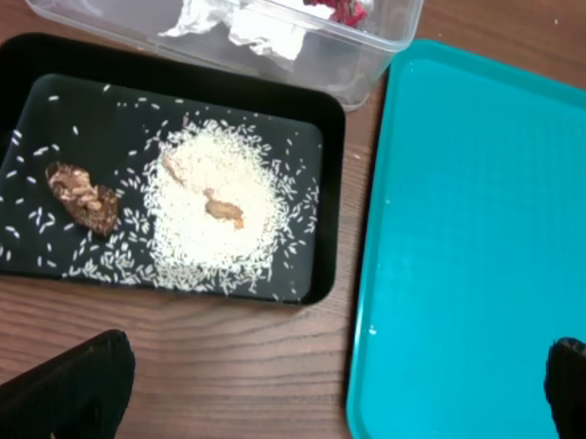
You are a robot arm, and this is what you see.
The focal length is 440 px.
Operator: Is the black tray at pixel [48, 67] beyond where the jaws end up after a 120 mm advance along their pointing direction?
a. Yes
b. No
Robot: a.
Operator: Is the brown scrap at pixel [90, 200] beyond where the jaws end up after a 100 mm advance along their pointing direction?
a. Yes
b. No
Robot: a.
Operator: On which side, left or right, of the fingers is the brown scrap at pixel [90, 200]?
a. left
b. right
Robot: a.
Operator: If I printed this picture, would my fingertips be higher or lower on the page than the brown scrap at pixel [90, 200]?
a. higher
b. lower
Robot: b.
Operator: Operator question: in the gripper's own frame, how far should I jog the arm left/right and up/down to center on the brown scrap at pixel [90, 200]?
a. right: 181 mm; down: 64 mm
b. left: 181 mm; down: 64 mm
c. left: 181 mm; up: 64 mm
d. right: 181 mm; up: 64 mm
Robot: b.
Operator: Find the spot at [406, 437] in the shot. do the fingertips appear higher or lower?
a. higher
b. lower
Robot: a.
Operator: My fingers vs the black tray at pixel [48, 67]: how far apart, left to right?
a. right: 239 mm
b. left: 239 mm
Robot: b.
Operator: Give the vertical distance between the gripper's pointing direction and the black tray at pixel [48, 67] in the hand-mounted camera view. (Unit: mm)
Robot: up: 16 mm
